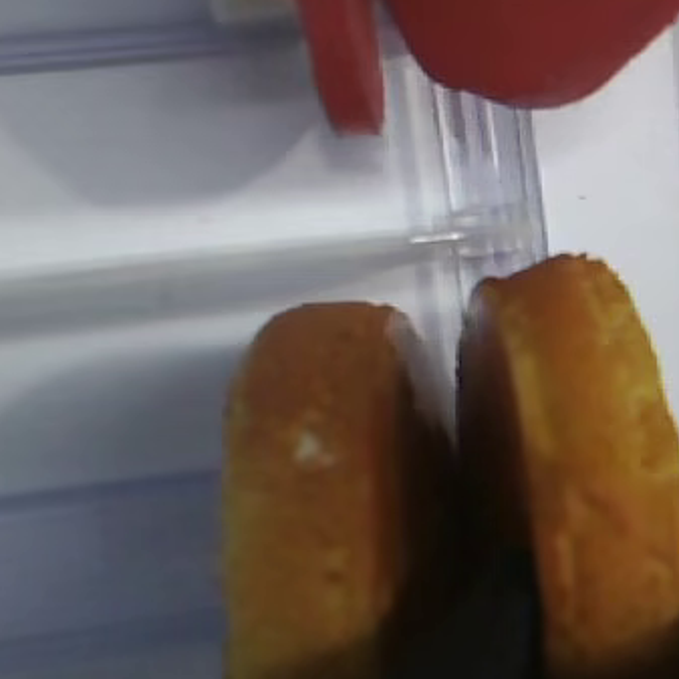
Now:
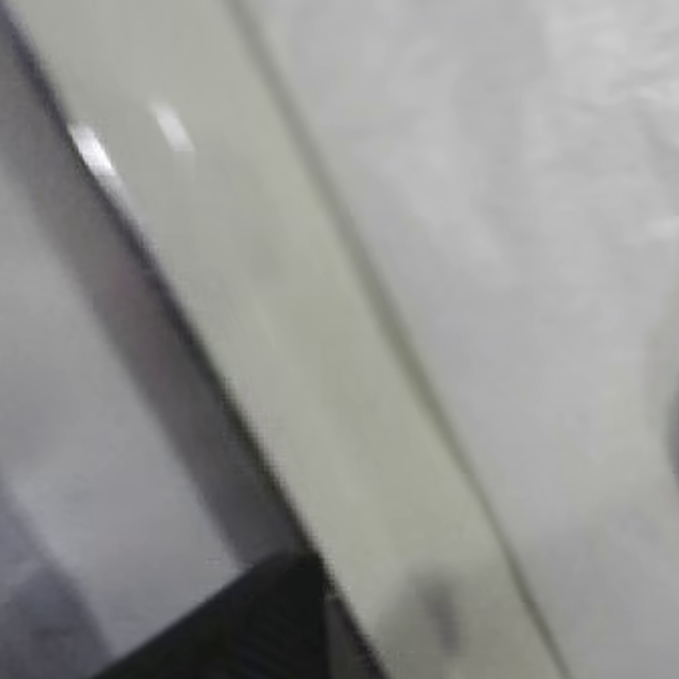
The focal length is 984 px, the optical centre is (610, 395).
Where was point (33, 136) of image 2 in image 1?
out of view
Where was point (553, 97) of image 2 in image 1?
out of view
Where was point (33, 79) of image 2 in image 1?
out of view
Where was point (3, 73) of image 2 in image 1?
out of view
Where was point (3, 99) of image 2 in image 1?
out of view
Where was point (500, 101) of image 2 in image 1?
out of view
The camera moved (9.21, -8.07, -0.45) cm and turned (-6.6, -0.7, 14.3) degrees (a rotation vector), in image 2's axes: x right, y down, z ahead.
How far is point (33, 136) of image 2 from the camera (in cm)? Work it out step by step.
Match in image 1: out of view, so can't triangulate
Depth by eye ≈ 18.0 cm
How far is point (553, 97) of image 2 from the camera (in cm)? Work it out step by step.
Match in image 1: out of view, so can't triangulate
Depth by eye ≈ 19.3 cm
